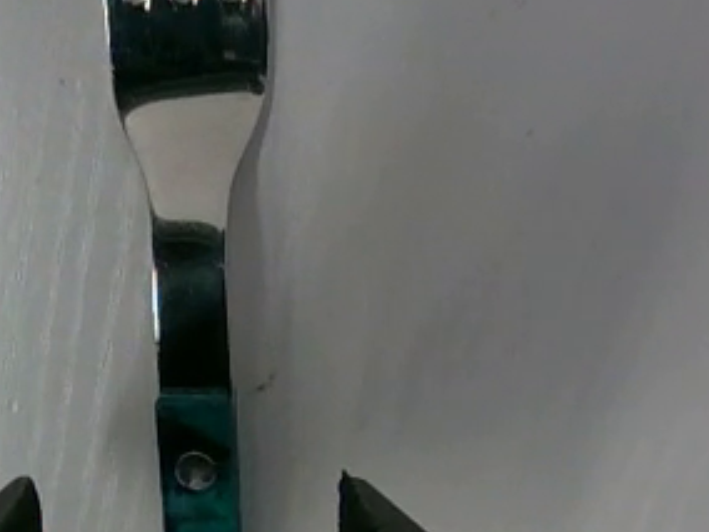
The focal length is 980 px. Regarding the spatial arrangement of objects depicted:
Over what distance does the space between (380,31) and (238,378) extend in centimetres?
5.7

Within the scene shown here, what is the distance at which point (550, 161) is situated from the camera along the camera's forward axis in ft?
0.499

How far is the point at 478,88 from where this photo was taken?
149 mm

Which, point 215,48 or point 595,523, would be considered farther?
point 595,523

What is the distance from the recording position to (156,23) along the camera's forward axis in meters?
0.140

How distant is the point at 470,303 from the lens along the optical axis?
0.512 feet

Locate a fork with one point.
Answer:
(203, 513)

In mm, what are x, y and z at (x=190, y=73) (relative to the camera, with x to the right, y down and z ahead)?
(-24, -27, 141)

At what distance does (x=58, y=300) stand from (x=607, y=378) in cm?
8.8

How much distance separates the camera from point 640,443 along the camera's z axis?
0.162 meters

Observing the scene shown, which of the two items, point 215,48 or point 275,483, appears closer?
point 215,48

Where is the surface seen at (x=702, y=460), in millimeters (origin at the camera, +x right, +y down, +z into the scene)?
(55, 31, 163)

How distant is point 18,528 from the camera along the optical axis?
118mm

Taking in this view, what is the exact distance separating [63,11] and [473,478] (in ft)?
0.321

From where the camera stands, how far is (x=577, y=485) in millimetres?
163

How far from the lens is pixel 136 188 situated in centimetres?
15.0

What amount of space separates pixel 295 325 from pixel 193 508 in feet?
0.109
